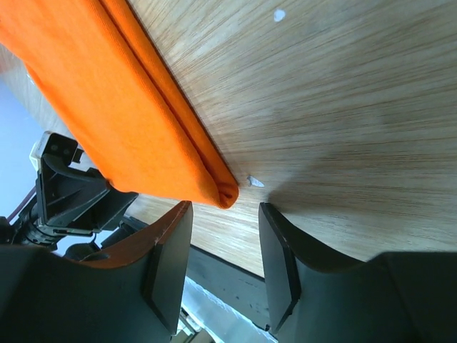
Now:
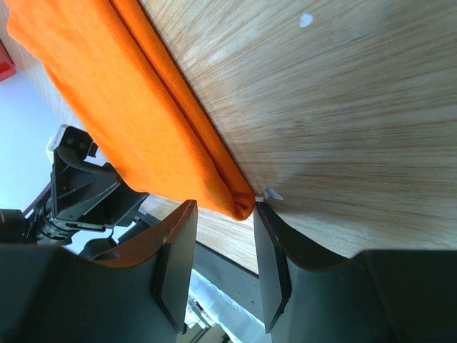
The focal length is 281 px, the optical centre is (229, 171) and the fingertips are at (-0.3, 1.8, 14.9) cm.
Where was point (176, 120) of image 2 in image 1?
[162, 113]
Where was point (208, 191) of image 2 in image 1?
[193, 183]
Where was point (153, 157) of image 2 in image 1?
[139, 153]
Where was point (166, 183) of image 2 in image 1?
[151, 179]
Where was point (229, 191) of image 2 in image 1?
[214, 181]
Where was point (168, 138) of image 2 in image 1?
[154, 132]
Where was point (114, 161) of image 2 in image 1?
[98, 161]
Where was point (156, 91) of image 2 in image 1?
[143, 85]
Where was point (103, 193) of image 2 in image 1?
[93, 199]
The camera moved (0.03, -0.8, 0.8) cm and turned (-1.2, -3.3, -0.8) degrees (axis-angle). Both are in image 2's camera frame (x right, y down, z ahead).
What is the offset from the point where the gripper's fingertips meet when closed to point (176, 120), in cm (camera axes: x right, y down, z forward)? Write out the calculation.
Match in image 1: (162, 113)
Lens distortion: small
Without the rotation = (162, 113) rotated by (1.2, 3.3, 0.8) degrees = (179, 107)
Parallax in y = 107 - 120 = -13 px
Pixels from centre = 107 - 171 = -64 px
Depth = (focal length × move down - pixels from centre × move ahead) / parallax = (281 × (-0.8) - (-64) × 0.8) / (-13) = (-224.8 - (-51.2)) / (-13) = -173.6 / (-13) = 13.4 cm
Right of the camera = (x - centre x) × depth / focal length = (176 - 229) × 13.4 / 281 = -2.5 cm
Down from the camera = (y - centre y) × depth / focal length = (120 - 171) × 13.4 / 281 = -2.4 cm
From the fingertips = (right, down, depth) - fingertips = (-2.5, -2.4, 13.4) - (-0.3, 1.8, 14.9) = (-2.2, -4.2, -1.5) cm
Between the fingers? no
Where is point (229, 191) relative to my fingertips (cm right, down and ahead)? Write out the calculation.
Match in image 1: (214, 181)
Lens distortion: small
Without the rotation = (214, 181) rotated by (1.2, 3.3, 0.8) degrees = (230, 175)
Parallax in y = 175 - 191 = -16 px
Pixels from centre = 175 - 171 = 4 px
Depth = (focal length × move down - pixels from centre × move ahead) / parallax = (281 × (-0.8) - 4 × 0.8) / (-16) = (-224.8 - 3.2) / (-16) = -228 / (-16) = 14.2 cm
Right of the camera = (x - centre x) × depth / focal length = (229 - 229) × 14.2 / 281 = 0.0 cm
Down from the camera = (y - centre y) × depth / focal length = (191 - 171) × 14.2 / 281 = 1.0 cm
From the fingertips = (right, down, depth) - fingertips = (0.0, 1.0, 14.2) - (-0.3, 1.8, 14.9) = (0.3, -0.8, -0.7) cm
Between the fingers? maybe
